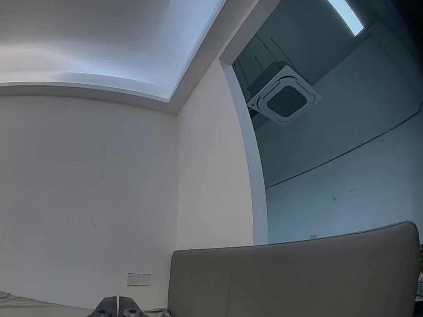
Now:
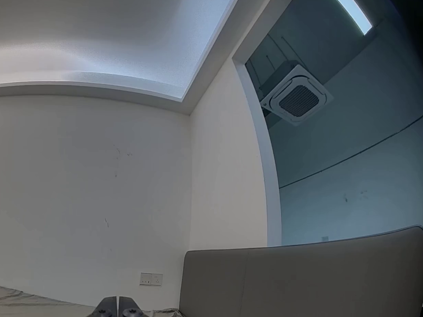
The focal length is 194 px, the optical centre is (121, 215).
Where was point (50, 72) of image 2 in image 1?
[38, 72]
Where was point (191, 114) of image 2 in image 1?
[178, 114]
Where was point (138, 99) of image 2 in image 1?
[125, 100]
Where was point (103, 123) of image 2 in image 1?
[90, 124]
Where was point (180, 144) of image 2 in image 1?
[167, 144]
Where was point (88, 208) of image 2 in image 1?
[74, 209]
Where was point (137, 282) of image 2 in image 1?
[124, 283]
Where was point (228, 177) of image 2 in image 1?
[214, 177]
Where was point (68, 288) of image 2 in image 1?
[55, 289]
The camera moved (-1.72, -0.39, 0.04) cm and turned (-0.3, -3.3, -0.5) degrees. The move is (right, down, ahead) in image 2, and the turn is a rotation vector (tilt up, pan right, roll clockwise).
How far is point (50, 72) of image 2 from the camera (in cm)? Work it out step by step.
Match in image 1: (38, 72)
Lens distortion: too large to triangulate
Estimated depth ~ 161.9 cm
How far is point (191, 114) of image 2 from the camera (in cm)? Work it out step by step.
Match in image 1: (178, 114)
Lens distortion: too large to triangulate
Estimated depth ~ 174.0 cm
